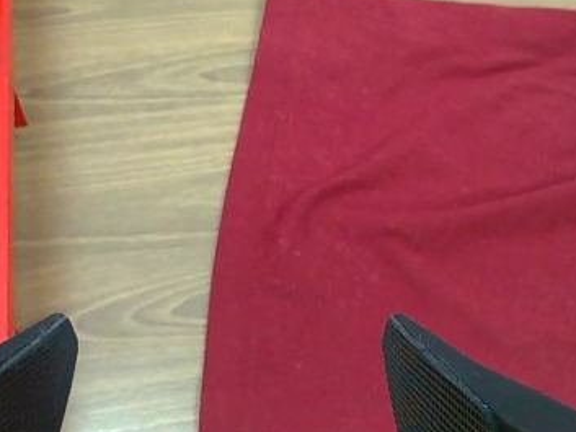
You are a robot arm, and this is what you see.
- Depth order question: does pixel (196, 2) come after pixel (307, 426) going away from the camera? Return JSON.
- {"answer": true}
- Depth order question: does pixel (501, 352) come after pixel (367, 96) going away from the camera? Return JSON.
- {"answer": false}
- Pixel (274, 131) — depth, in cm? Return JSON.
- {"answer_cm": 43.8}
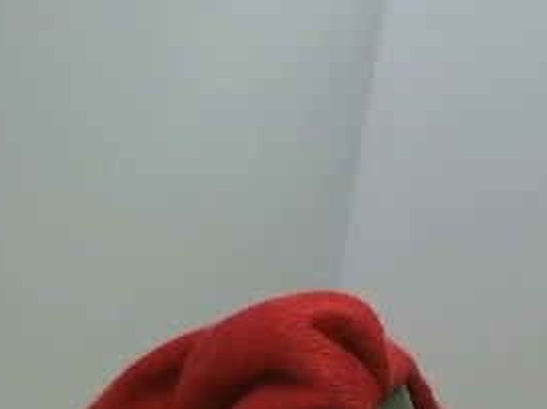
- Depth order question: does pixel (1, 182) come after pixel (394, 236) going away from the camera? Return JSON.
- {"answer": false}
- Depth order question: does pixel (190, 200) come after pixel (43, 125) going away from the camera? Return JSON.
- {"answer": true}
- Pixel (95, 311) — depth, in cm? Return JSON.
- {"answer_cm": 62.5}
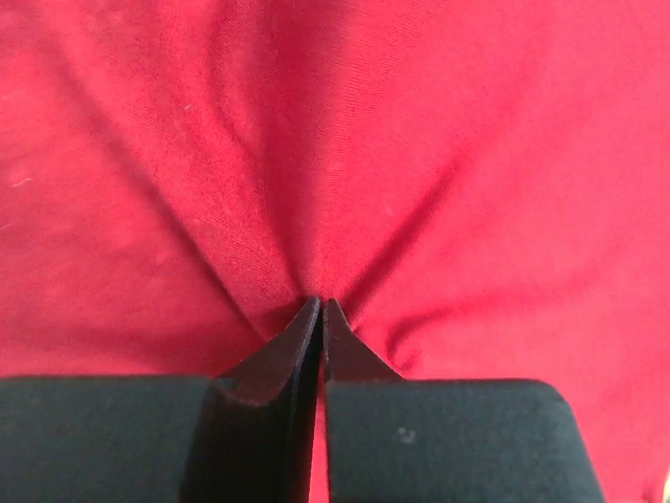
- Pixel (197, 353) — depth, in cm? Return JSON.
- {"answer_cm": 14.5}
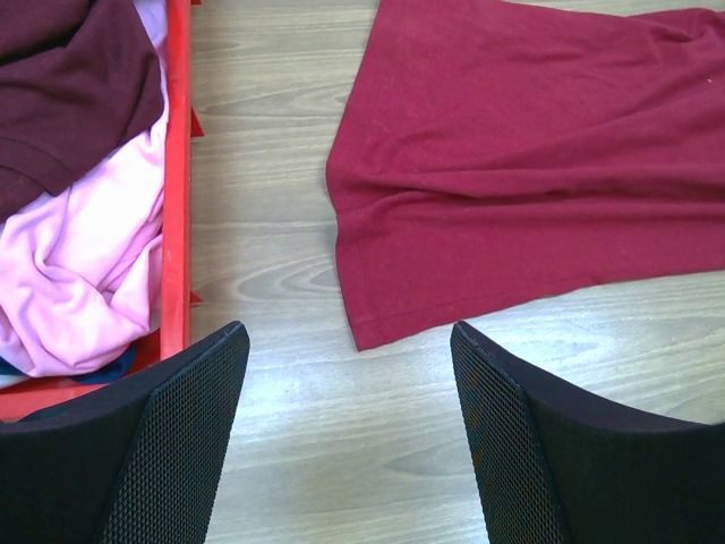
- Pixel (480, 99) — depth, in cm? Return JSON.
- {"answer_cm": 41.4}
